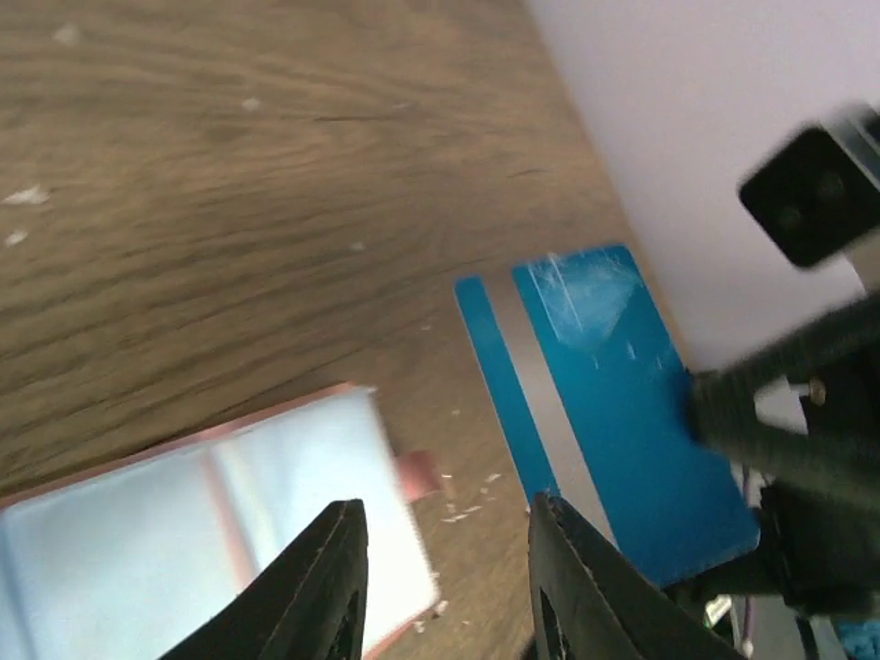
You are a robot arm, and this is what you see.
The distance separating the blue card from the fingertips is 2.3 in.
